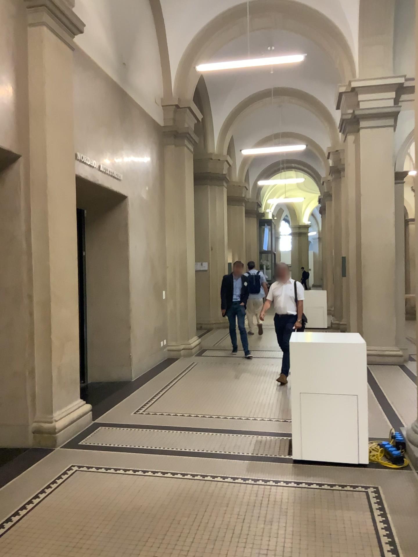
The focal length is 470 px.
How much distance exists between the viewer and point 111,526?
2924 mm

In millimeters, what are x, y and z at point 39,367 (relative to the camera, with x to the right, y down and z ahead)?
(-1573, 888, 4336)

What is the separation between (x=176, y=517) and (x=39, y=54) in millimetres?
4110

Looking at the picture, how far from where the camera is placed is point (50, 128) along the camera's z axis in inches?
173

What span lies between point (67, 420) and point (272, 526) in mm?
2529

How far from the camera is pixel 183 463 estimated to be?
150 inches

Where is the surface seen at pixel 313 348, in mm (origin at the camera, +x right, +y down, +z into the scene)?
(868, 624, 3832)

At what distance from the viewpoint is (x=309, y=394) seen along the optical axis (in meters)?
3.83

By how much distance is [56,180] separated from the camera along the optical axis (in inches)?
175

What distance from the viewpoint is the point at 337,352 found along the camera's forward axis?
3762 mm

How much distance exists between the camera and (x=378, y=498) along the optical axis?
3.18 m

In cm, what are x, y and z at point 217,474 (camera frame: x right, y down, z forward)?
(7, 157, 362)

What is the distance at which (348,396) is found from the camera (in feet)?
12.3

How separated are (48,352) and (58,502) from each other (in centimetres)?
150

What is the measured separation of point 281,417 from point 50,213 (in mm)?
3093

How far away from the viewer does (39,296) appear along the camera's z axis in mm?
4324

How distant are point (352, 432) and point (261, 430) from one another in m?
1.06
